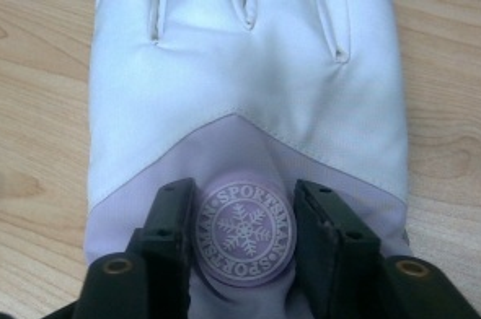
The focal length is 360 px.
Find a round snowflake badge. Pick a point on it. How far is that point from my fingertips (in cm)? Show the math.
Where the fingertips would meet: at (236, 215), depth ≈ 11.2 cm
Round snowflake badge: at (245, 222), depth ≈ 9.0 cm
Forward = object depth - fingertip depth = 9.0 - 11.2 = -2.2 cm
Right of the fingertips ≈ 0.1 cm
Down from the fingertips ≈ 0.0 cm
Distance = sqrt(forward^2 + right^2 + down^2) = sqrt((-2.2)^2 + 0.1^2 + 0.0^2) = 2.2 cm
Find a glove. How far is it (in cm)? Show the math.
Position in the image: (248, 88)
Opposite edges: (88, 175), (406, 175)
Span in pixels = 406 - 88 = 318 px
Real span ≈ 8.9 cm
Distance = focal length * real span / span in pixels = 360 * 8.9 / 318 = 10.1 cm
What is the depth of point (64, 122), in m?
0.154
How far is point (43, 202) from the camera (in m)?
0.142
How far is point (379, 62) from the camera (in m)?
0.104
